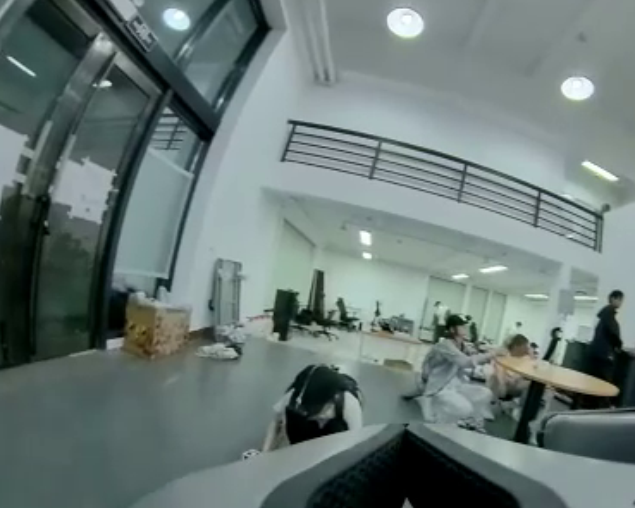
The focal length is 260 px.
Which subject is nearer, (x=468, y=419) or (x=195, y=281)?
(x=468, y=419)

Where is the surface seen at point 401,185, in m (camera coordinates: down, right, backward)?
(-1.154, 1.308, -4.075)

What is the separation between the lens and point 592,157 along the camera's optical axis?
346.8 cm

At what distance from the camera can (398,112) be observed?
14.366ft

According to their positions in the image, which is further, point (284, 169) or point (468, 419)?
point (284, 169)

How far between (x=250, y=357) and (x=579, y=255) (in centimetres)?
572.8

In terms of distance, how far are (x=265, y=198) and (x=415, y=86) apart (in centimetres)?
334.0

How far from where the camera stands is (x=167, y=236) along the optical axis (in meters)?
3.110

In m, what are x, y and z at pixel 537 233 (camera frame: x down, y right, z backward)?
(-0.517, 3.721, -3.473)

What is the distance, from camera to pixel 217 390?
6.821 feet

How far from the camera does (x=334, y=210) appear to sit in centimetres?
484.3

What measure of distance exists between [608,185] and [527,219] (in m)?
4.028

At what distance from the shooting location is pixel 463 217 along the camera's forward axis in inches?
147.66

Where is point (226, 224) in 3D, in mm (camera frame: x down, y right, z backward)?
(-403, -1231, -3676)

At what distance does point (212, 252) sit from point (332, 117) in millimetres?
2995

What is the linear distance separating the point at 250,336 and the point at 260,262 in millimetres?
1325

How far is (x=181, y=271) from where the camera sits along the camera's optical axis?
317.8 centimetres

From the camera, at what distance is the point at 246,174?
3.885 meters

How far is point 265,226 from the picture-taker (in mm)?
4806

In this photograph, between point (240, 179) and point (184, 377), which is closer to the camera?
point (184, 377)

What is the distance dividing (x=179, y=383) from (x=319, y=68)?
16.730ft

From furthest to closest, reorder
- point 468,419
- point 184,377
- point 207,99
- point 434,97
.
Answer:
point 434,97
point 207,99
point 184,377
point 468,419

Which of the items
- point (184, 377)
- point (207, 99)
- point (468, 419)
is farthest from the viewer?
point (207, 99)
